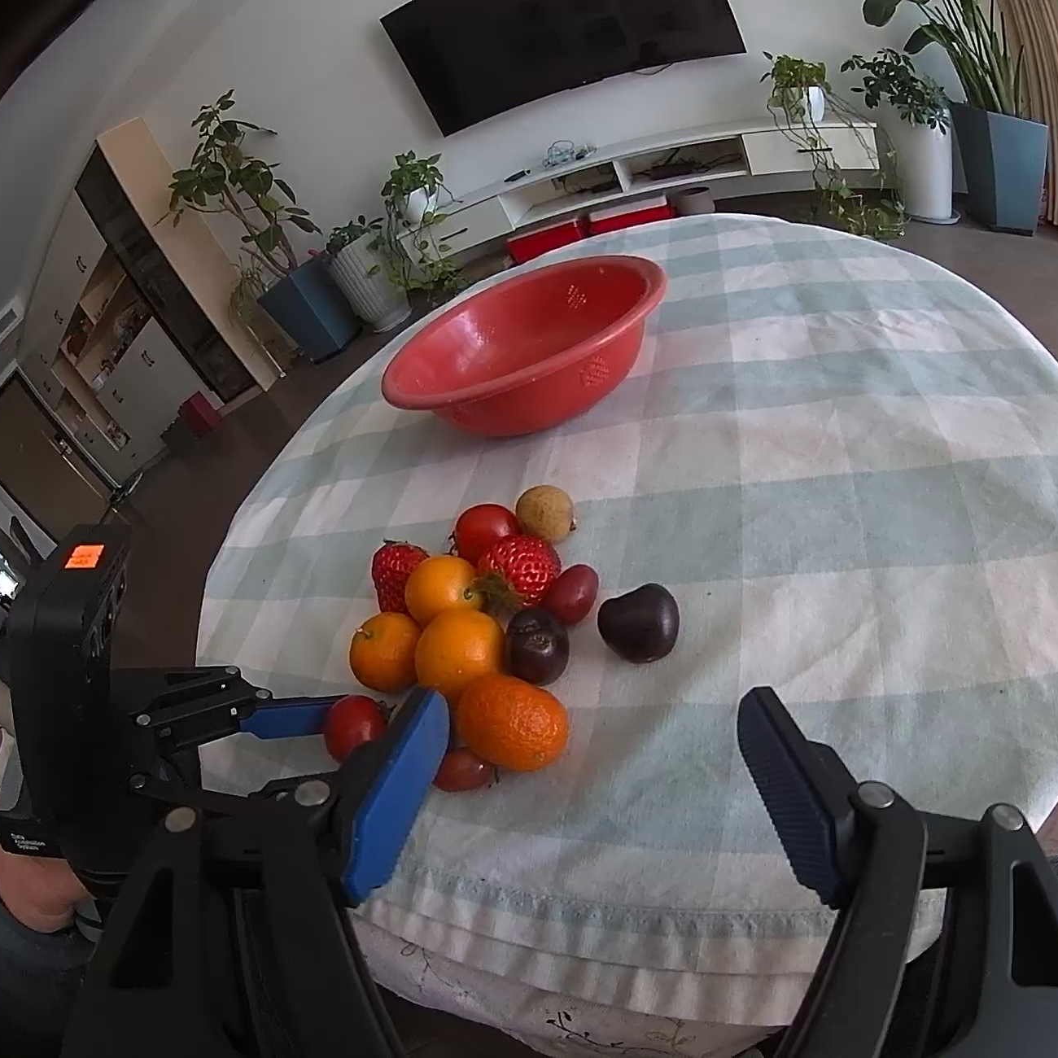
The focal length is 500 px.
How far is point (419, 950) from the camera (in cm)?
13.7
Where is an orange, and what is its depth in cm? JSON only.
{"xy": [513, 721], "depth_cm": 15.5}
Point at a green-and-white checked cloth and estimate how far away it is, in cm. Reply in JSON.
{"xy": [893, 523], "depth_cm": 18.2}
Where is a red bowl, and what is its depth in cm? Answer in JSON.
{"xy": [526, 383], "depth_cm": 22.9}
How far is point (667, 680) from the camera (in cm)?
18.0
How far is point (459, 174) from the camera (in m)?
1.72
